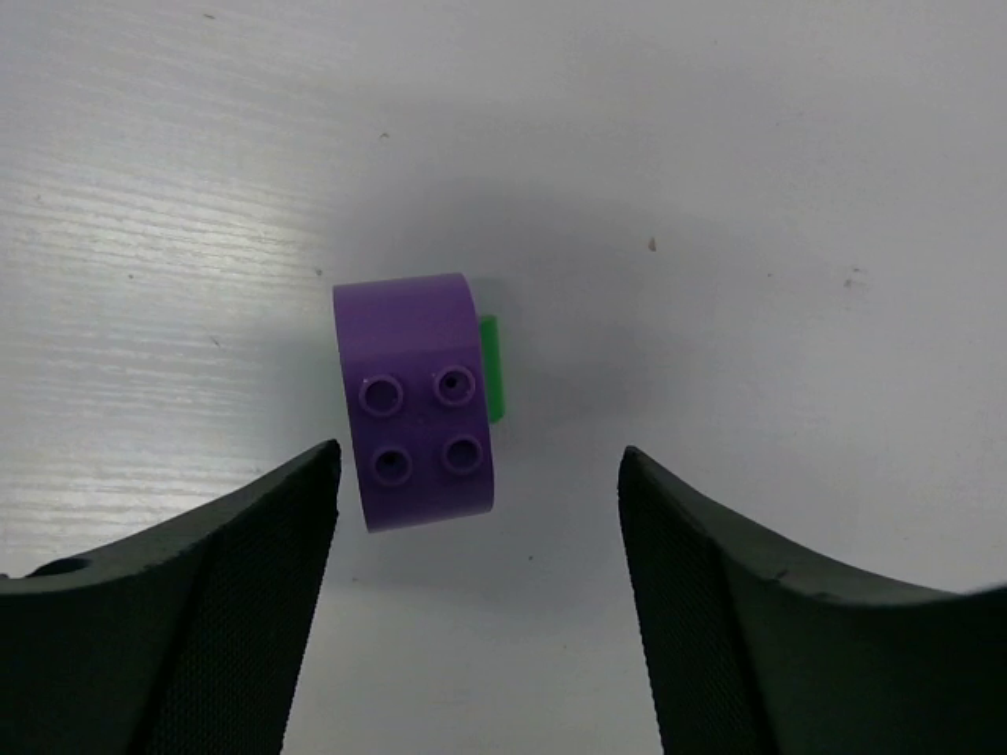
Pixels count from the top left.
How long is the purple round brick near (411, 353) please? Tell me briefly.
Approximately 5.7cm.
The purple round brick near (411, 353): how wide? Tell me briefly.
Roughly 3.0cm.
